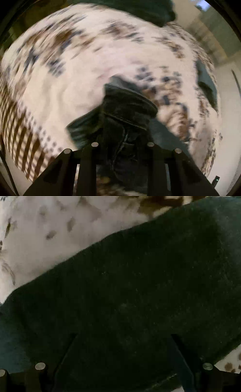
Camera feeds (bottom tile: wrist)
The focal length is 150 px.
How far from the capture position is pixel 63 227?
1.037 feet

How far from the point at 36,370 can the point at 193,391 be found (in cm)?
9.3

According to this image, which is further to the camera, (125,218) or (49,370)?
(125,218)

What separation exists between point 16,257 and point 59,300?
0.232m

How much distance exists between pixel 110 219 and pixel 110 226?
19 millimetres

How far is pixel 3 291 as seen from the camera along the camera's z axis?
1.170 feet

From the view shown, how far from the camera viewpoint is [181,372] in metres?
0.084

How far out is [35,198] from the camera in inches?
13.17

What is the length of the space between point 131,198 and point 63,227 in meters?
0.176

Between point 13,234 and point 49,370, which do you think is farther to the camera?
point 13,234

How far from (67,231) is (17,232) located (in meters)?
0.196

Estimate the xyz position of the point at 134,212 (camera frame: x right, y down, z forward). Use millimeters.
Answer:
(29, -179, 287)

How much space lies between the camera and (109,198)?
0.293 meters

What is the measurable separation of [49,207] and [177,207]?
331mm

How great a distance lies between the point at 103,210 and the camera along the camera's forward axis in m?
0.297

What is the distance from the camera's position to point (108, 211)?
0.969 feet

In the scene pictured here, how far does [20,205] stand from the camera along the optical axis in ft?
1.133

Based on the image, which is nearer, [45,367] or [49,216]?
[45,367]

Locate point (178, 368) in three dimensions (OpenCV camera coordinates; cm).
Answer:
(4.1, 5.3, 8.9)

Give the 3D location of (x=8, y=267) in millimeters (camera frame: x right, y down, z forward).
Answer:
(-344, -84, 350)

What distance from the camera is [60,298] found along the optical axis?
276 millimetres
